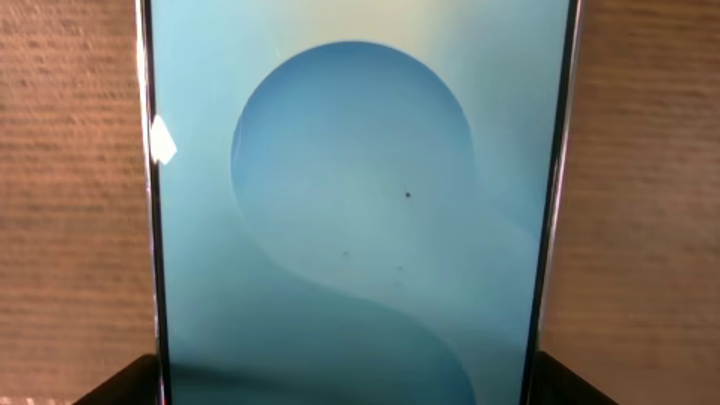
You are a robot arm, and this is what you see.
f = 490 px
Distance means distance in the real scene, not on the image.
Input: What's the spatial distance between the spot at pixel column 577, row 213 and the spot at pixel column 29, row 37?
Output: I get 10.9 cm.
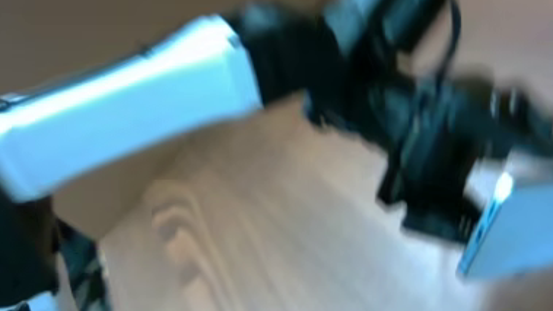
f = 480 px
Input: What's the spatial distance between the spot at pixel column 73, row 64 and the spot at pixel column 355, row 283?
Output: I get 62.9 cm.
